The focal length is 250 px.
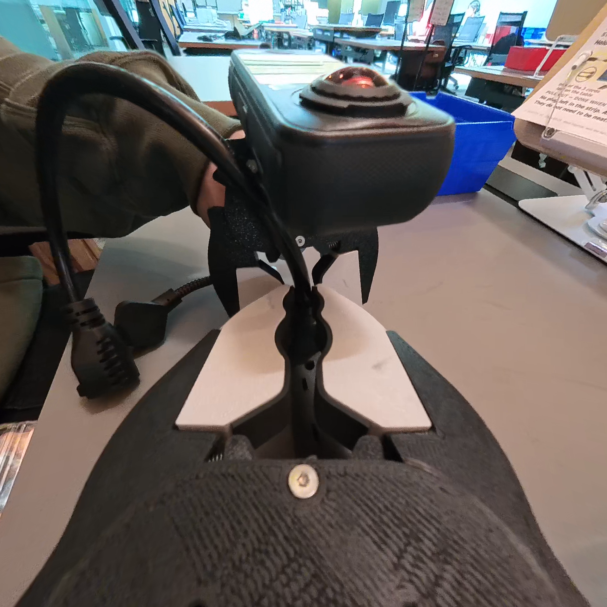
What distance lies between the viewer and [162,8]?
11.188 ft

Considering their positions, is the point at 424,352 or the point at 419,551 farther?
the point at 424,352

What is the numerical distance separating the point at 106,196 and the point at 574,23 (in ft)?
7.280

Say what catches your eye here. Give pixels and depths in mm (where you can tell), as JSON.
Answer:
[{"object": "black power cord", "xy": [49, 197]}, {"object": "paper stand", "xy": [554, 140], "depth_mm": 291}, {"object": "grey table", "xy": [460, 295], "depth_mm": 263}, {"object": "green sleeve", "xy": [98, 148], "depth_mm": 163}, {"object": "blue bin", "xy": [473, 141], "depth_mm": 350}]

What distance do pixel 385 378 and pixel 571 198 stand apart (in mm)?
569

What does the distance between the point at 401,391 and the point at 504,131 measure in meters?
0.454

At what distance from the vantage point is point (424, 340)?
0.223m

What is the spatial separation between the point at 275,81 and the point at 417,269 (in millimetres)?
258

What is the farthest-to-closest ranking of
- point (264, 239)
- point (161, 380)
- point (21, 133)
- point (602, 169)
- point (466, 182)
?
1. point (466, 182)
2. point (602, 169)
3. point (21, 133)
4. point (264, 239)
5. point (161, 380)

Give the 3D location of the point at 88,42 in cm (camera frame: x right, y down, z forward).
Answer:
(-330.4, -399.8, 390.6)

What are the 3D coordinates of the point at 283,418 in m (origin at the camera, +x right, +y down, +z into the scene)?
(-0.006, 0.034, 0.075)

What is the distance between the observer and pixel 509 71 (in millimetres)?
1539

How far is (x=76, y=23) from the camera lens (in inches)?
148.83

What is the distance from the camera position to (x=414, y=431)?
63mm

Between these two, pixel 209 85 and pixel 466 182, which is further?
pixel 209 85

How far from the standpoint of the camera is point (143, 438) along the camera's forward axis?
61 mm

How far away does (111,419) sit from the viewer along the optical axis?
171 mm

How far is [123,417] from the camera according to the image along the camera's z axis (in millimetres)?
172
